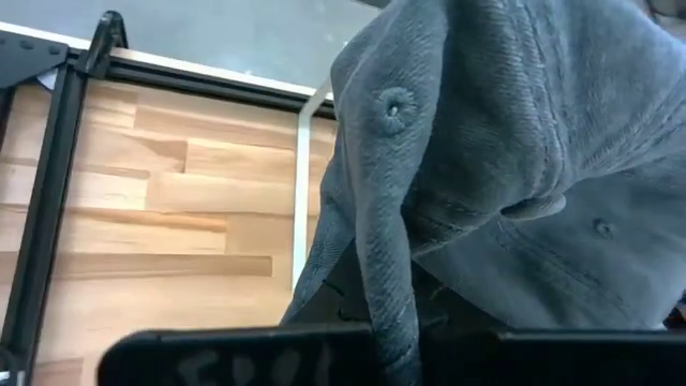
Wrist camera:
closest to cam between the point at 522,225 and the point at 173,76?
point at 522,225

Looking at this photo, would you say the point at 173,222 is nearer to the camera than the point at 585,301?
No.

Locate the cap and estimate the distance from the camera (meters). It may not be in the frame, in which case answer 'null'.
504,161, 0.10 meters

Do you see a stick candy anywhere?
No.

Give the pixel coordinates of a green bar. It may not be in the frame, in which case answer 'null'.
null

